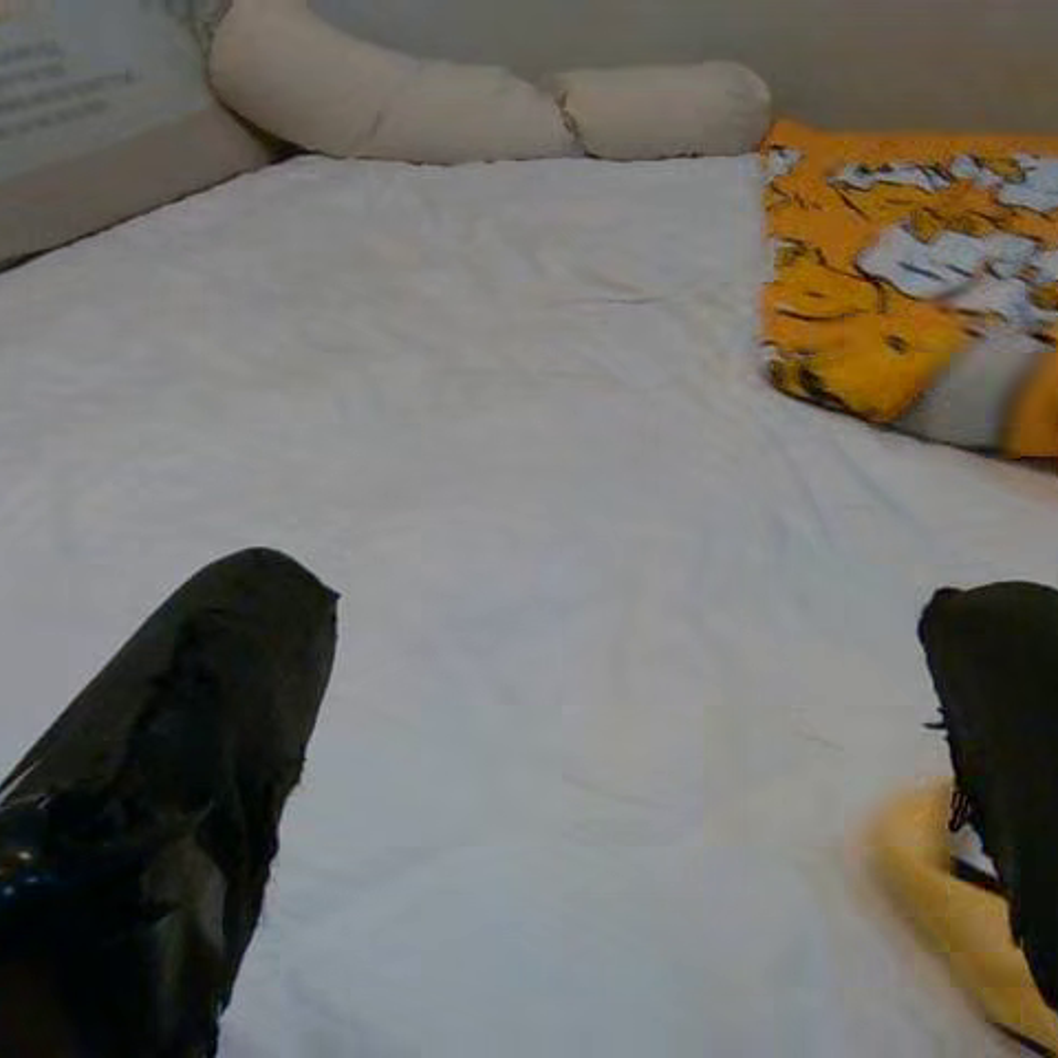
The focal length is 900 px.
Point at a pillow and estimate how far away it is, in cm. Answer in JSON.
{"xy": [710, 109], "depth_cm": 111.9}
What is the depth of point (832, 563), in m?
0.408
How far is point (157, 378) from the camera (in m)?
0.624
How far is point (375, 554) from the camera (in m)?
0.434
